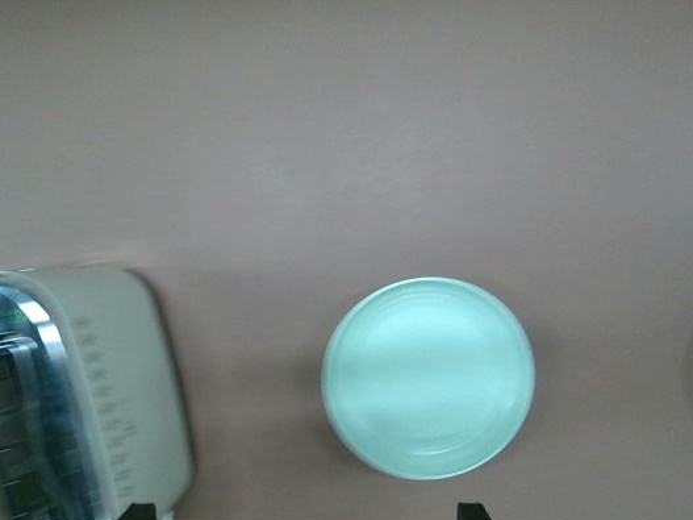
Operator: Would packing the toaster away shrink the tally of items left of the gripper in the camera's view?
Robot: yes
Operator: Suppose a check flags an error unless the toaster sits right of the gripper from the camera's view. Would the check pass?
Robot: no
